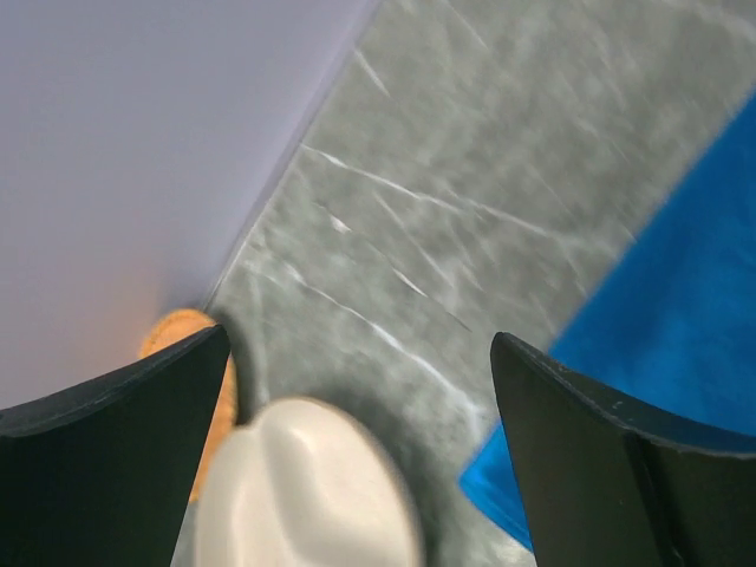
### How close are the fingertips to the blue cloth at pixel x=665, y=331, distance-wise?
About 16.5 cm

